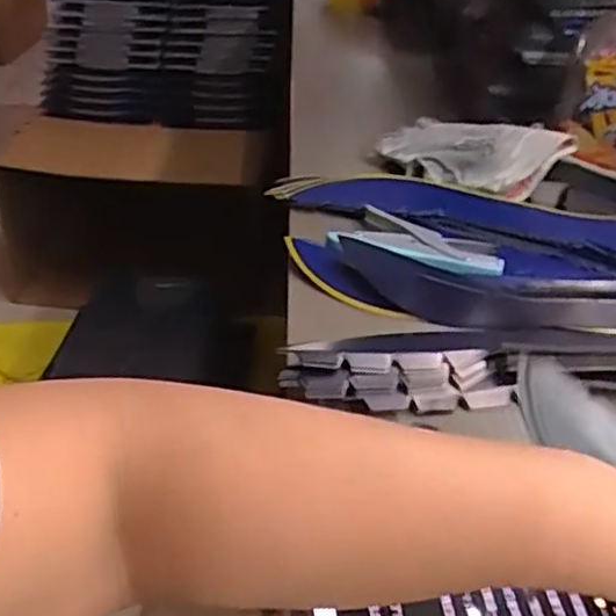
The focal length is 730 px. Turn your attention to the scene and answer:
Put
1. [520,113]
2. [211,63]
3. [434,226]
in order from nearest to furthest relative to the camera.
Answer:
[434,226] → [520,113] → [211,63]

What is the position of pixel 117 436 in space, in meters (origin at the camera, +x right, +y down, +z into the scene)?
(-0.073, 0.049, 0.281)

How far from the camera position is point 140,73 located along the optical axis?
1.895 metres

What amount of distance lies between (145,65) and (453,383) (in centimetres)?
163.9

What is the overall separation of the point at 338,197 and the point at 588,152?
0.304 metres

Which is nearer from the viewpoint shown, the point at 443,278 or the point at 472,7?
the point at 443,278

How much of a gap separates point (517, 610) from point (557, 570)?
9.9cm

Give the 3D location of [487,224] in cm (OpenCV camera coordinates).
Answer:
(17.3, -8.1, 71.3)

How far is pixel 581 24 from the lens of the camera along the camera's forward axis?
821 millimetres

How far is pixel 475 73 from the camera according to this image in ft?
3.508

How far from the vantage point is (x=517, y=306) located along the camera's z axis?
61.3 cm

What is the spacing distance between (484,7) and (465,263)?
1.709ft

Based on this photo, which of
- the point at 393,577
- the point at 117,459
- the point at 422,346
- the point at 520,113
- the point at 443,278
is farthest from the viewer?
the point at 520,113

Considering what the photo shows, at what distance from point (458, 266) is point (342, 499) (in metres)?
0.390

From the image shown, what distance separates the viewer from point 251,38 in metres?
1.880

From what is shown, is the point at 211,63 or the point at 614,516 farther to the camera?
the point at 211,63

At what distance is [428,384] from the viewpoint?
0.519 m

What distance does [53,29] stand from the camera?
191.8 centimetres

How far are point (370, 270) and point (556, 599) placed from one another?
0.315m

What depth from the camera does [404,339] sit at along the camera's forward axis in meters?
0.532

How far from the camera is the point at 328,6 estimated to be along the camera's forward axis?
1.519 metres

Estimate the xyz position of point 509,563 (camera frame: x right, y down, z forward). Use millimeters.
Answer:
(78, 99, 294)

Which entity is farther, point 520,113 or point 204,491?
point 520,113
